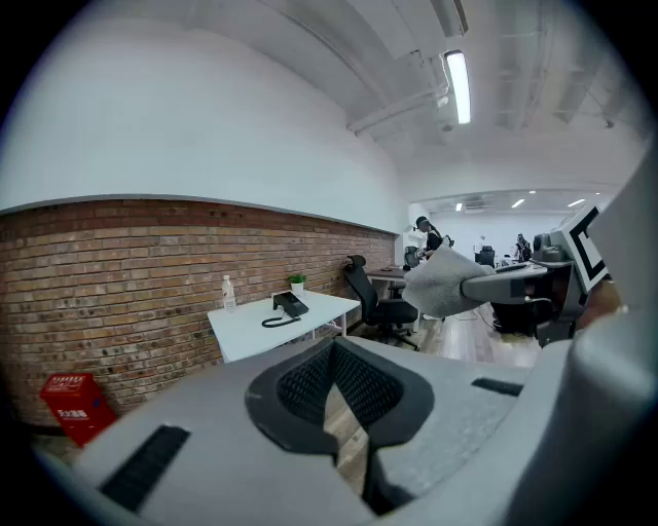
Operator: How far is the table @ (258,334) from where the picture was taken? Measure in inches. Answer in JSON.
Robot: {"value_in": 24.0}
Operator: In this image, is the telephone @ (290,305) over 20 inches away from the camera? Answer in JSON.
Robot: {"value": true}
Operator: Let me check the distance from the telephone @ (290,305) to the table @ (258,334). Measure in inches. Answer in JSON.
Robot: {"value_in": 10.1}
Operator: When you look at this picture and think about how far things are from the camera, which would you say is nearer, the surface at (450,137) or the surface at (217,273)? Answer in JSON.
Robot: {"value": "surface at (217,273)"}
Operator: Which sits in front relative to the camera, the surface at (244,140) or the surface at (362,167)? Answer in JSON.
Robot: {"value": "surface at (244,140)"}
